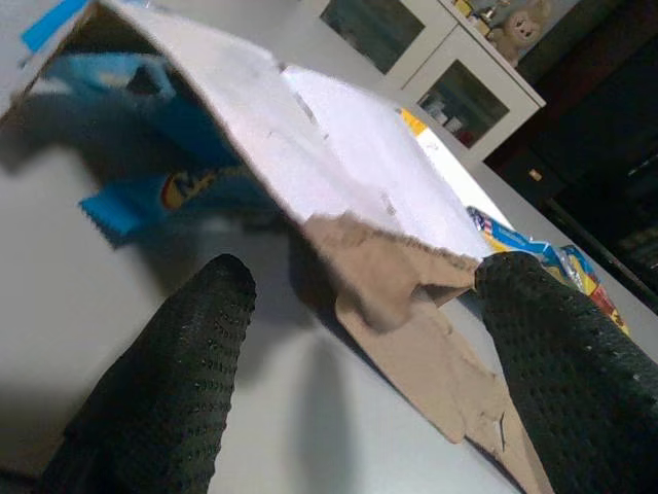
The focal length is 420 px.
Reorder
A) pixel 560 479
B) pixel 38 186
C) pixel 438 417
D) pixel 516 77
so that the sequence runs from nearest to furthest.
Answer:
1. pixel 560 479
2. pixel 38 186
3. pixel 438 417
4. pixel 516 77

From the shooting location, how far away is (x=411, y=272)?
3.66 inches

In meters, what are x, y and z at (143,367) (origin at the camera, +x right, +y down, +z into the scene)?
(-0.028, 0.018, 0.062)

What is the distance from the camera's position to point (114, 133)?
151 millimetres

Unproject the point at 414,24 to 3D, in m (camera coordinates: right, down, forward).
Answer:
(0.201, -0.541, 1.011)

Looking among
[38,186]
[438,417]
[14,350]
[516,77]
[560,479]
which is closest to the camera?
[560,479]

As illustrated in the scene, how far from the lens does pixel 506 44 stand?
4.155 feet

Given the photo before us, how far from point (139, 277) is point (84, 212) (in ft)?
0.085

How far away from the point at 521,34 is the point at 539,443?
4.769 feet

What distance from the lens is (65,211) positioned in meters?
0.118

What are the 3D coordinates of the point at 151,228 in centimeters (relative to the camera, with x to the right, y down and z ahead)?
(-5.9, -0.5, 13.4)

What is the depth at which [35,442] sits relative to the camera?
0.264ft

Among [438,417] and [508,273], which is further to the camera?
[438,417]

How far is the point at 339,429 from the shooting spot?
132 mm

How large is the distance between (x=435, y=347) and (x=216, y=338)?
4.87 inches

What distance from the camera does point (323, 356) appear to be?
5.83 inches

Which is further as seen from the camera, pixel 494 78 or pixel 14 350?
pixel 494 78

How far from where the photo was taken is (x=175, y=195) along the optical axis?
127mm

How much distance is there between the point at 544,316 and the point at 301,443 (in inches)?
3.10

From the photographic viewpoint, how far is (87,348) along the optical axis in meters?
0.098

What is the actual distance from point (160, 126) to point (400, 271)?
12.1cm

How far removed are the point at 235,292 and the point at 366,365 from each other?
0.085 meters
